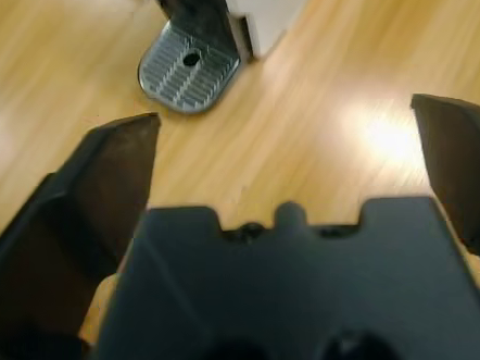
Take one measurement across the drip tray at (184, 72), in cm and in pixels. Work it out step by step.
True span ~ 8.5 cm
Opposite edges: (147, 51), (223, 90)
Span in pixels = sqrt((223 - 147)**2 + (90 - 51)**2) = 85 px
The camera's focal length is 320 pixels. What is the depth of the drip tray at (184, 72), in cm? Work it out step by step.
Distance from the camera = focal length * true span / span in pixels = 320 * 8.5 / 85 = 32.0 cm
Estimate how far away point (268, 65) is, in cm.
34.2
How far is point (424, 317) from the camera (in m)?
0.042
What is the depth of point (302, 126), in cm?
33.0
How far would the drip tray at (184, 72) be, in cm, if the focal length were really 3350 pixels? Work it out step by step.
Distance from the camera = focal length * true span / span in pixels = 3350 * 8.5 / 85 = 335.0 cm
